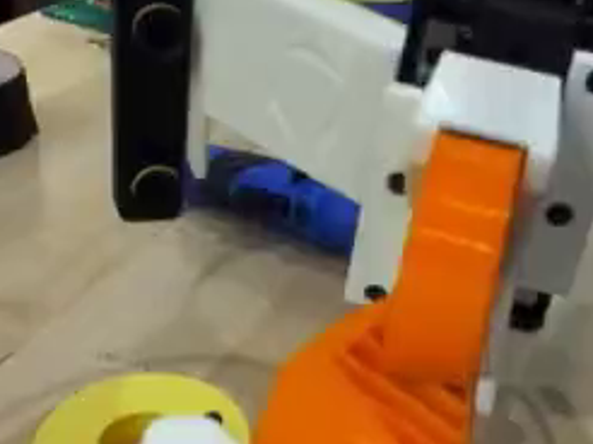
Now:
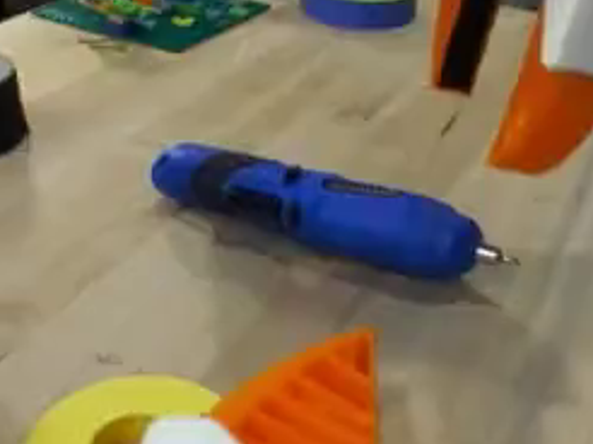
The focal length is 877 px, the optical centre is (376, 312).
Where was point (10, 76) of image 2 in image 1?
[19, 74]
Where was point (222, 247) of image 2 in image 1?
[231, 246]
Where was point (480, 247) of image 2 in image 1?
hidden
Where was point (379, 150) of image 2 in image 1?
hidden
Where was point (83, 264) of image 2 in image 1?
[90, 261]
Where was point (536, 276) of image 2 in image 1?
hidden
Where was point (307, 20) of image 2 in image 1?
hidden
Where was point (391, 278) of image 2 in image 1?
hidden
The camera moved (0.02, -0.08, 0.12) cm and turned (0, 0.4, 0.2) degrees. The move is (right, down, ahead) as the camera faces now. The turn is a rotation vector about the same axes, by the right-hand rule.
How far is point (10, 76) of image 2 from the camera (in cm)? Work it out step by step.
In image 1: (19, 74)
Lens distortion: small
Without the rotation = (19, 74) rotated by (0, -0.4, -0.2) degrees = (11, 75)
Parallax in x = 11 - 10 = 1 px, too small to triangulate
Estimated depth: about 57.8 cm
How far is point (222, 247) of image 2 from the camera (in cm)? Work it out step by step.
In image 1: (231, 246)
Lens distortion: small
Without the rotation = (231, 246) rotated by (0, -0.4, -0.2) degrees = (224, 246)
Parallax in x = 224 - 222 = 2 px, too small to triangulate
Estimated depth: about 51.9 cm
